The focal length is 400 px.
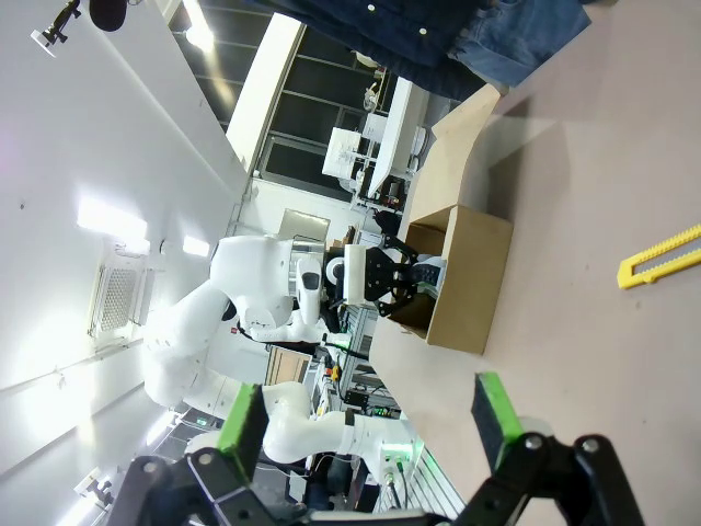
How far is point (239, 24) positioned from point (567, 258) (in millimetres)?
6992

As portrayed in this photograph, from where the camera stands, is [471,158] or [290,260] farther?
[471,158]

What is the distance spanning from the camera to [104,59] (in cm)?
182.2

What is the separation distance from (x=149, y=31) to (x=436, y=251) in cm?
264.0

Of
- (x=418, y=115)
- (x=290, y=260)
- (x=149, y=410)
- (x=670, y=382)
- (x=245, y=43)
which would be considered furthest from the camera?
(x=245, y=43)

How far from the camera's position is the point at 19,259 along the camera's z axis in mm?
1618

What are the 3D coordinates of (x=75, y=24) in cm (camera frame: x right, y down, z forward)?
(-147.0, -131.9, 143.3)

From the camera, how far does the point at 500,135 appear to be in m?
0.60

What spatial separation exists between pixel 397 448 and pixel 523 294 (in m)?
0.67

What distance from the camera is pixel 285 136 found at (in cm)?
589.7

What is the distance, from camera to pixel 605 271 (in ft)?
0.98

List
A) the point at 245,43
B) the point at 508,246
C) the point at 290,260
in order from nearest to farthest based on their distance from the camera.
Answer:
the point at 508,246
the point at 290,260
the point at 245,43

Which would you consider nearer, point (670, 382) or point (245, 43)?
point (670, 382)

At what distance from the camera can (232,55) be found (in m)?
5.61

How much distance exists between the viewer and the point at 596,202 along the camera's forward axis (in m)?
0.33

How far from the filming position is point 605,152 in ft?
1.06

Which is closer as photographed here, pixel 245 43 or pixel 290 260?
pixel 290 260

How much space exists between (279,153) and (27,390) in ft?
16.31

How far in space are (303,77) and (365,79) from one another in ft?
3.36

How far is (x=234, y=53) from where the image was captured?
18.410ft

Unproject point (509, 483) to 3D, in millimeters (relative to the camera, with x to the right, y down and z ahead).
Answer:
(38, 51, 80)

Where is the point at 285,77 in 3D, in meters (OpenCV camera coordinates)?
(-1.086, -3.233, 5.973)

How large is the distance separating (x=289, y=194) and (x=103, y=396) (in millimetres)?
3827
